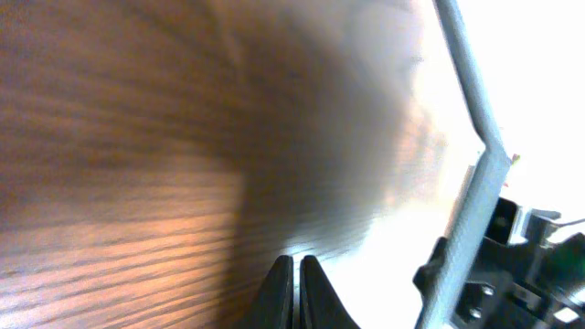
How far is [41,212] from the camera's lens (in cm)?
8.0

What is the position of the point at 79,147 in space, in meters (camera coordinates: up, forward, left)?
(0.005, 0.083, 0.060)

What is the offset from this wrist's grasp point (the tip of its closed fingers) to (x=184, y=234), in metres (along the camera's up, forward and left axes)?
(0.006, 0.024, 0.043)

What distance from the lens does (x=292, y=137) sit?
157 mm

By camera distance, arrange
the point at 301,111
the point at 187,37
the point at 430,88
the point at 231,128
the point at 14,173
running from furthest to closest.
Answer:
1. the point at 430,88
2. the point at 301,111
3. the point at 231,128
4. the point at 187,37
5. the point at 14,173

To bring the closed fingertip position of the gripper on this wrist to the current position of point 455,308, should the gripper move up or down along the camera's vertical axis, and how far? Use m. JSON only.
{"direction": "down", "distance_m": 0.086}

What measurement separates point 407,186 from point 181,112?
0.316 m

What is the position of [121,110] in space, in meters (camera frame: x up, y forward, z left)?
(0.017, 0.089, 0.052)

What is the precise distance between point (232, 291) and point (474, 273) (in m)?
0.200

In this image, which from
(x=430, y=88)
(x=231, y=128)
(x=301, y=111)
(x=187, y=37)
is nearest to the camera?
(x=187, y=37)

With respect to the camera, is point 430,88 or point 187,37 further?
point 430,88

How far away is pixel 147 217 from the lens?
0.343ft

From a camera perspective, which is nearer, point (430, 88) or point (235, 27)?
point (235, 27)

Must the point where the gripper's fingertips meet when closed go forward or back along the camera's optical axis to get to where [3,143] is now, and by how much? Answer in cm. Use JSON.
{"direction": "back", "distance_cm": 2.5}

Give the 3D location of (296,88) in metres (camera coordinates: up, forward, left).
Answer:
(0.039, 0.150, -0.001)

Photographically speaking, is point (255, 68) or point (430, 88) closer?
point (255, 68)

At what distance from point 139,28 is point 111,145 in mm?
36

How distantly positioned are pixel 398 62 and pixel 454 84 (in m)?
0.230

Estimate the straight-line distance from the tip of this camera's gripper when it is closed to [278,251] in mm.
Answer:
83

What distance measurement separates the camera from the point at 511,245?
0.830ft

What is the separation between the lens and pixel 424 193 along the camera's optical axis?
1.482 ft

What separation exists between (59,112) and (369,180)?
0.224 meters

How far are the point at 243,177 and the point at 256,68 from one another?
0.049 meters

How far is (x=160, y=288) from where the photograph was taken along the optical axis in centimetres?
11.7

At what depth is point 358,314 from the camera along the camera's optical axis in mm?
343

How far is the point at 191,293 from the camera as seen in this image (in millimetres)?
131

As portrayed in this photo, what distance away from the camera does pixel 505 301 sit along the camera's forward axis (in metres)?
0.245
